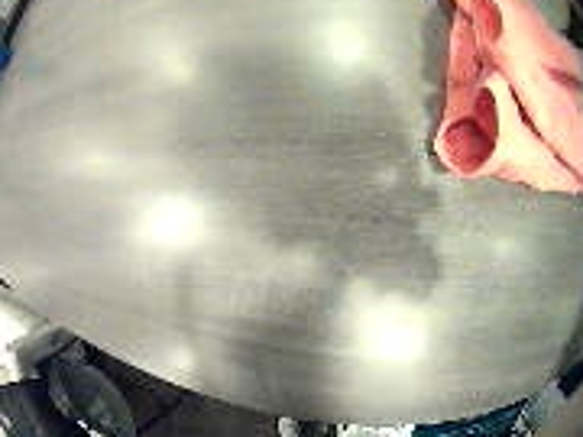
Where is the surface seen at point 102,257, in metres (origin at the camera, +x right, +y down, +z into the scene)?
(-0.247, 0.053, 0.253)

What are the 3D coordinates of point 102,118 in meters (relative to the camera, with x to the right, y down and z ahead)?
(-0.241, -0.142, 0.242)

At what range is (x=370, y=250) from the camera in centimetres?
23.3

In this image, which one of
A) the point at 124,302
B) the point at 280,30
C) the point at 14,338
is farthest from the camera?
the point at 14,338

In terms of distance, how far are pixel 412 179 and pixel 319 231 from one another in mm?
102

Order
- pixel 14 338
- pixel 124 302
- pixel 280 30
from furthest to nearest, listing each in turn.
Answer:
pixel 14 338, pixel 124 302, pixel 280 30

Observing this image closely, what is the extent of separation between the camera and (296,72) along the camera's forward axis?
22.7 centimetres

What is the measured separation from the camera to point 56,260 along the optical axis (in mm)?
260

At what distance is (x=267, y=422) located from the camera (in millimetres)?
1086

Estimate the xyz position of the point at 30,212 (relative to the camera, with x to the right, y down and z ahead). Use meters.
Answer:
(-0.445, -0.017, 0.261)

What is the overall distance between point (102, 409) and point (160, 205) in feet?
4.25

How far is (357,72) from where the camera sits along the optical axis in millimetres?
224

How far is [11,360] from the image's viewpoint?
1.610ft

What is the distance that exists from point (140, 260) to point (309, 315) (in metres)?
0.20

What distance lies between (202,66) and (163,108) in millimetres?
66

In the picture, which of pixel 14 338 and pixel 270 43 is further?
pixel 14 338

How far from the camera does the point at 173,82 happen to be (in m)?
0.23

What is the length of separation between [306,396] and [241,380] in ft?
0.26

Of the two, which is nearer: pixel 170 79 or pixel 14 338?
pixel 170 79

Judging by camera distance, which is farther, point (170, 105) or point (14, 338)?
point (14, 338)

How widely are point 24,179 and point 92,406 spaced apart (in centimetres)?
120.9

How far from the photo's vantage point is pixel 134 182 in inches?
9.62

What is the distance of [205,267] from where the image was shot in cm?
24.4
